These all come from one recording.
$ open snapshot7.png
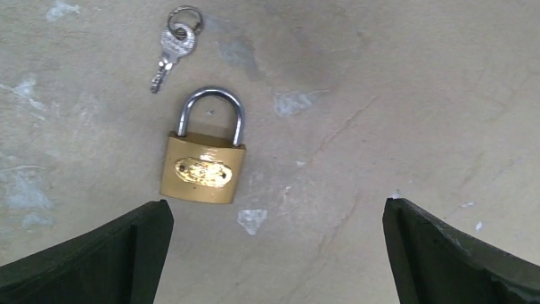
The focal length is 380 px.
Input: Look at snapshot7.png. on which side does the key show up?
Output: Left.
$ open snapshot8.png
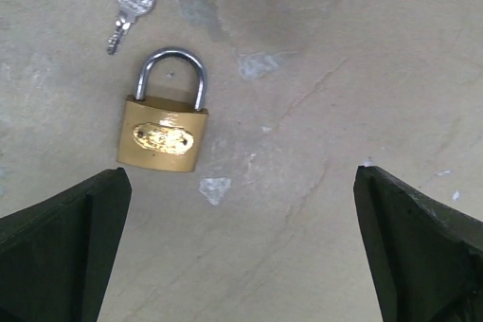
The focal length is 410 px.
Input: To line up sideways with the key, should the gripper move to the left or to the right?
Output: Left.
